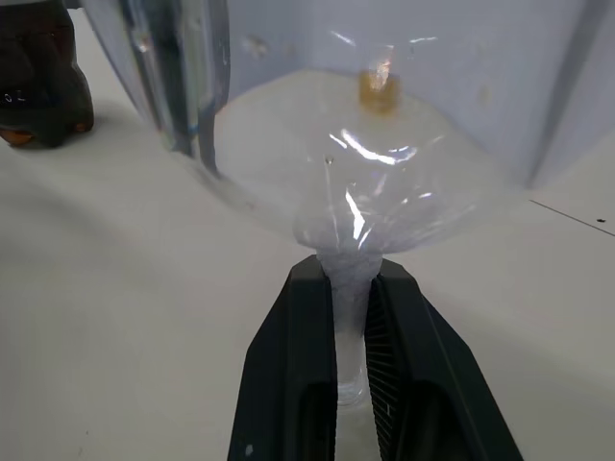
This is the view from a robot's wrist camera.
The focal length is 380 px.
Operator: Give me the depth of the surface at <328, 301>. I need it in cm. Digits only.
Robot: 7.3
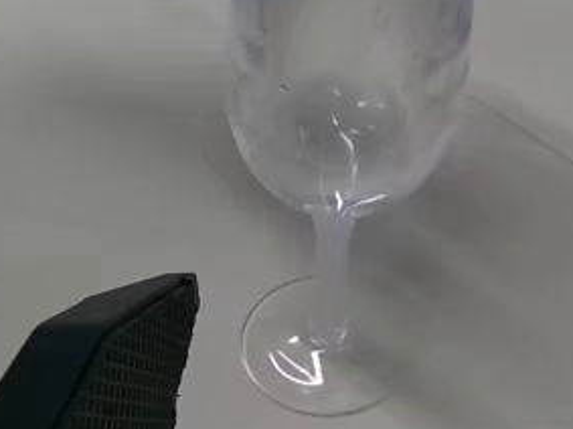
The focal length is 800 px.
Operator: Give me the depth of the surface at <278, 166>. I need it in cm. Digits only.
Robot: 22.7
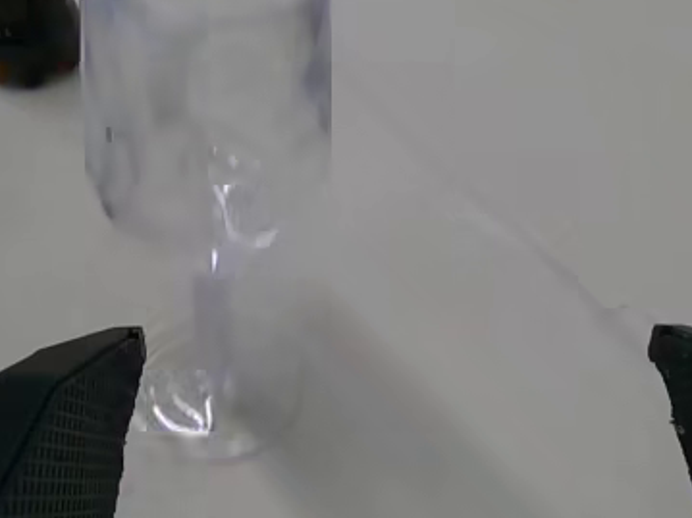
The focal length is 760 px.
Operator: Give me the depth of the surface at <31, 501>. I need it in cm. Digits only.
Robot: 6.5
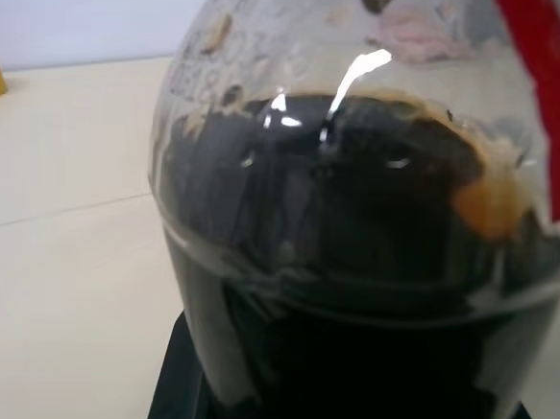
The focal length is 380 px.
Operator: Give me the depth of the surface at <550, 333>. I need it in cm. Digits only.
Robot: 9.0
